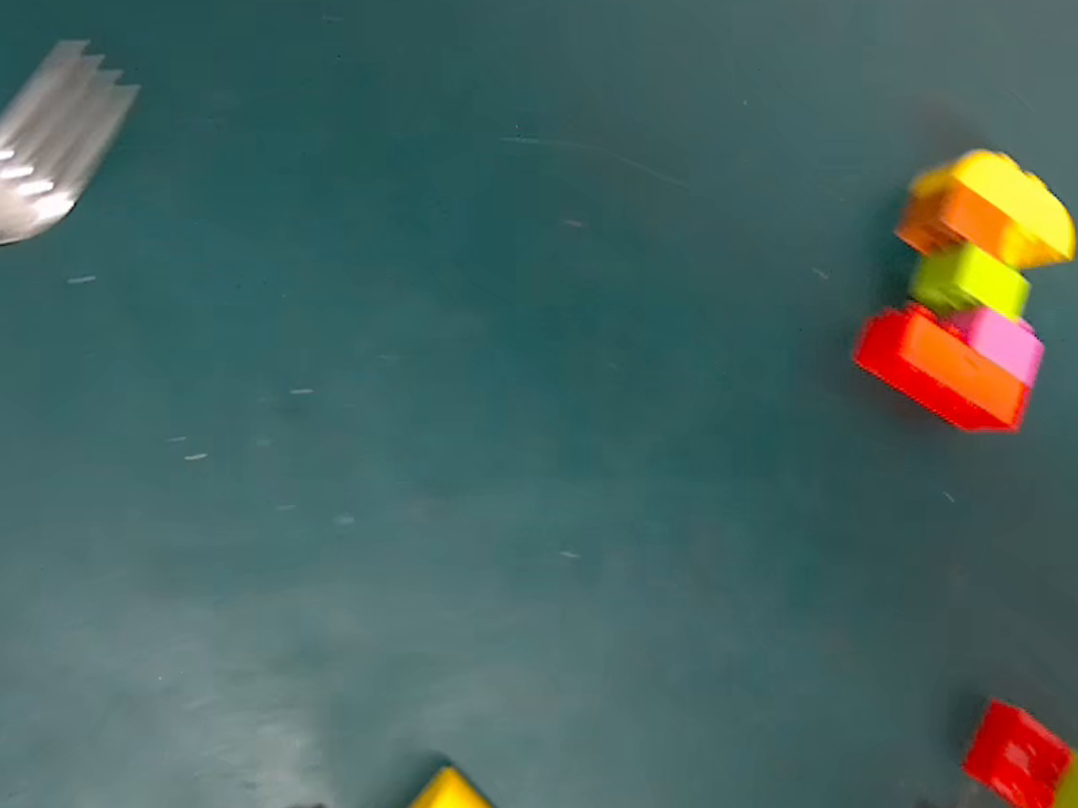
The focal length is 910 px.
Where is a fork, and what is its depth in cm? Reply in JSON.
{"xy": [19, 181], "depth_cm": 27.8}
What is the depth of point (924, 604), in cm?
38.0
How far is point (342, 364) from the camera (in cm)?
30.9
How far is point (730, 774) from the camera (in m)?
0.34
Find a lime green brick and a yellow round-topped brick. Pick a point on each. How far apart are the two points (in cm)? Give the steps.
Lime green brick: pixel (965, 276), depth ≈ 35.9 cm
Yellow round-topped brick: pixel (1046, 237), depth ≈ 36.9 cm
Gap in the image plane ≈ 4.0 cm
Depth gap = 36.9 − 35.9 = 1.0 cm
Total distance = √(gap in the image plane² + depth gap²) = √(4.0² + 1.0²) = 4.1 cm
